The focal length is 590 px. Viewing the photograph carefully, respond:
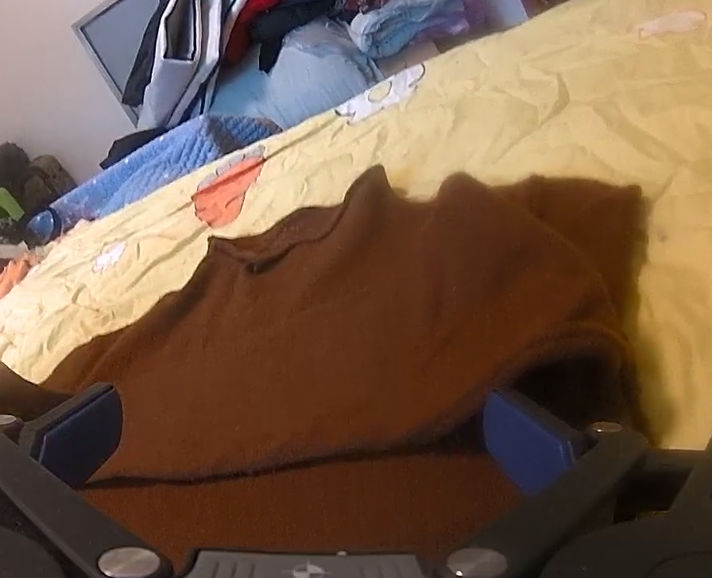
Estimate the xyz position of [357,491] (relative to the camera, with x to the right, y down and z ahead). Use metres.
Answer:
(0.001, 0.075, 0.209)

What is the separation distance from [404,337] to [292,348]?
6.8 cm

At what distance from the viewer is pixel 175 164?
0.921m

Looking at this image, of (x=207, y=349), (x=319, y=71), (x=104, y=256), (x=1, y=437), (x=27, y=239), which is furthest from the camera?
(x=319, y=71)

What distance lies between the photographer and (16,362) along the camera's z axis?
493 mm

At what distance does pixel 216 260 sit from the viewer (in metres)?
0.424

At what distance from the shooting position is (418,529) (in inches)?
7.18

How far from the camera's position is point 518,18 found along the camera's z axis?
212.3cm

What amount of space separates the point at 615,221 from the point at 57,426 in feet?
0.759

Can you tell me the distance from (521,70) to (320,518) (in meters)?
0.391

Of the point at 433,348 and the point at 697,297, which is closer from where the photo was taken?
the point at 697,297

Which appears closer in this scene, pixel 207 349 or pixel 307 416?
pixel 307 416

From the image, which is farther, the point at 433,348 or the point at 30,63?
the point at 30,63

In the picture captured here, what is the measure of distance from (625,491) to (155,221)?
0.624 metres

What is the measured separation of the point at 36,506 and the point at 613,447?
0.082 m

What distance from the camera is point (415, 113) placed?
1.558 feet

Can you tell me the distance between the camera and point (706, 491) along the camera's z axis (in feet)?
0.221

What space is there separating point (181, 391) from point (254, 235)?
15.9 cm

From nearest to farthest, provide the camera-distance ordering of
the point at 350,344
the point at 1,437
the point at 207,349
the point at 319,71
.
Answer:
the point at 1,437
the point at 350,344
the point at 207,349
the point at 319,71

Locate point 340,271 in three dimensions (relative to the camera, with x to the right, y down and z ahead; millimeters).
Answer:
(-9, -10, 338)

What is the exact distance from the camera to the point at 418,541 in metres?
0.179

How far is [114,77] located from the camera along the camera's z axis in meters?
2.351

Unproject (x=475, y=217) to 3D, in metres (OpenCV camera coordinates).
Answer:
(0.059, -0.035, 0.286)
